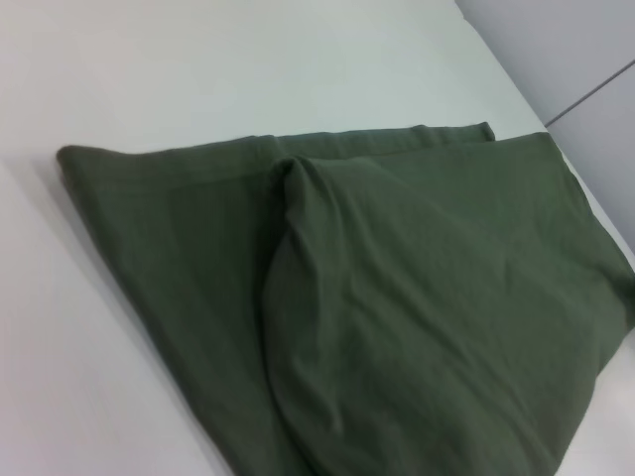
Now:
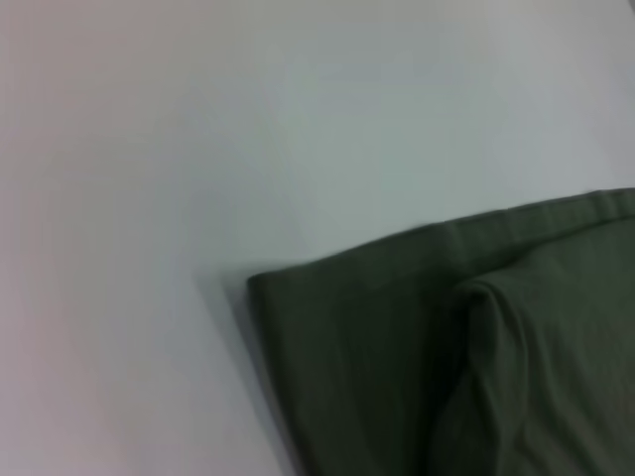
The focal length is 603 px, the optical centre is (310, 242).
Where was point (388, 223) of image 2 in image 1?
[210, 133]
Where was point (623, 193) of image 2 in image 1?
[446, 129]
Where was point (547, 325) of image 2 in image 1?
[359, 196]
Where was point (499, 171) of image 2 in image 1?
[321, 103]
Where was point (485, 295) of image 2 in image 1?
[292, 162]
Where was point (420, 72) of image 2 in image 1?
[233, 20]
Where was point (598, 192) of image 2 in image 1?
[421, 127]
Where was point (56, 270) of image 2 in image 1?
out of view
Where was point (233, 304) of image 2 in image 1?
[47, 183]
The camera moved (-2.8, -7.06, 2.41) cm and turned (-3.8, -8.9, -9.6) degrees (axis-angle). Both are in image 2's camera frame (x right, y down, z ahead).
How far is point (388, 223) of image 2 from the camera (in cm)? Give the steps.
Same point in image 1: (210, 133)
Lens distortion: small
Corrected for the turn = (210, 133) rotated by (3.8, 8.9, 9.6) degrees = (326, 85)
Shift in y = 85 − 223 = -138 px
Pixels from centre = 85 − 242 = -157 px
Depth = (focal length × move down − pixels from centre × move ahead) ÷ shift = (603 × (-7.06) − (-157) × 2.41) ÷ (-138) = (-4257.18 − (-378.37)) ÷ (-138) = -3878.81 ÷ (-138) = 28.1 cm
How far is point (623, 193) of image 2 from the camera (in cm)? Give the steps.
Same point in image 1: (446, 129)
Lens distortion: small
Corrected for the turn = (446, 129) rotated by (3.8, 8.9, 9.6) degrees = (573, 114)
Shift in y = 114 − 193 = -79 px
Pixels from centre = 114 − 242 = -128 px
Depth = (focal length × move down − pixels from centre × move ahead) ÷ shift = (603 × (-7.06) − (-128) × 2.41) ÷ (-79) = (-4257.18 − (-308.48)) ÷ (-79) = -3948.7 ÷ (-79) = 50.0 cm
